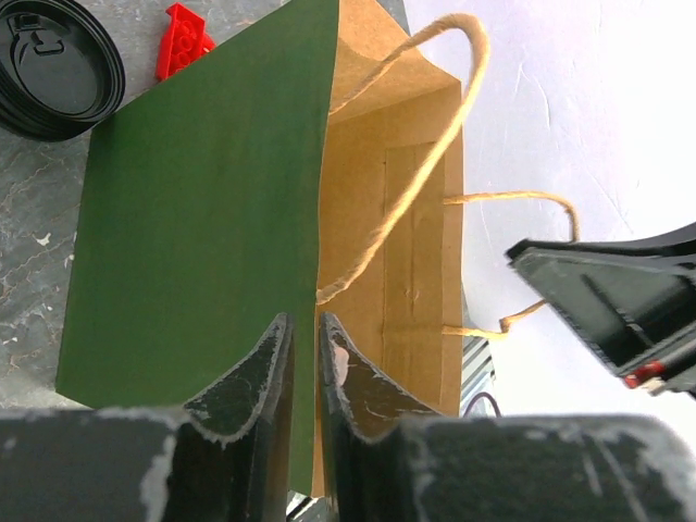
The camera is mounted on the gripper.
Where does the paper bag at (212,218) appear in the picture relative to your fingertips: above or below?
above
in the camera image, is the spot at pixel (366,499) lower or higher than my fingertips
lower
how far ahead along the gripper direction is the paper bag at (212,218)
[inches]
3.4 in
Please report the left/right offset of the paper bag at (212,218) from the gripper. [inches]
left 1.8 in
